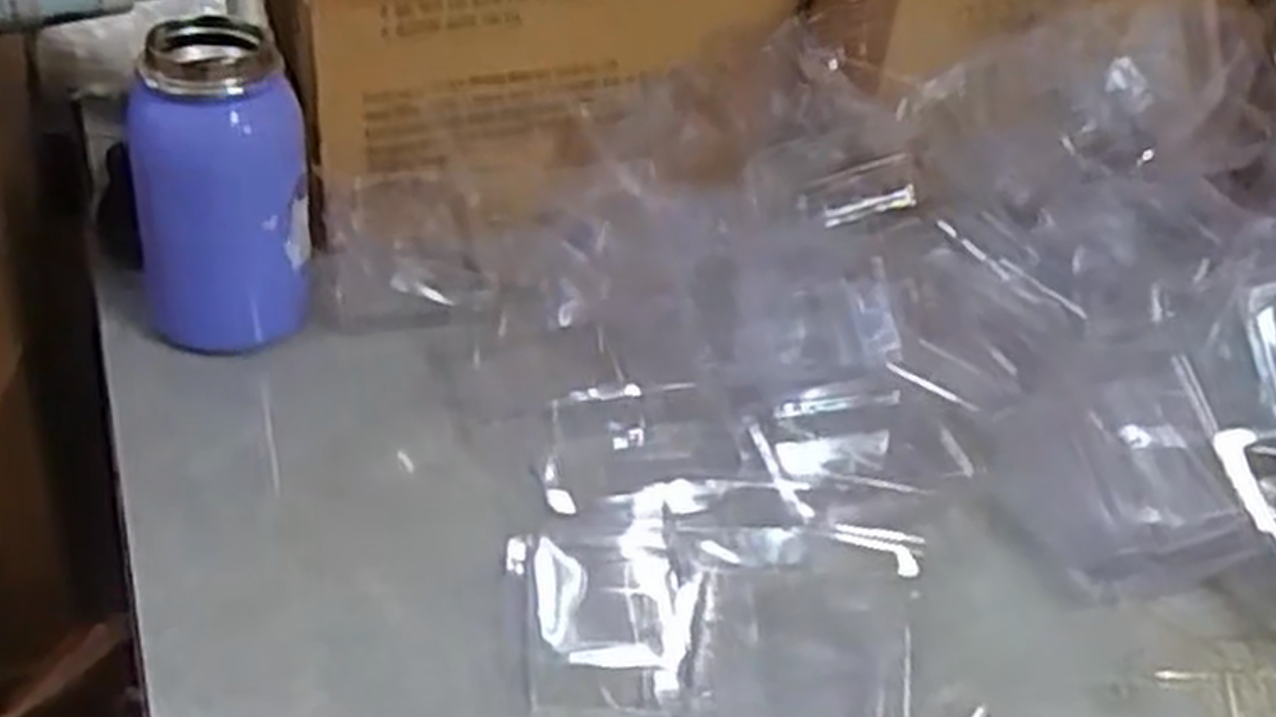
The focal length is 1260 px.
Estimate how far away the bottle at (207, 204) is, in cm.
56.8
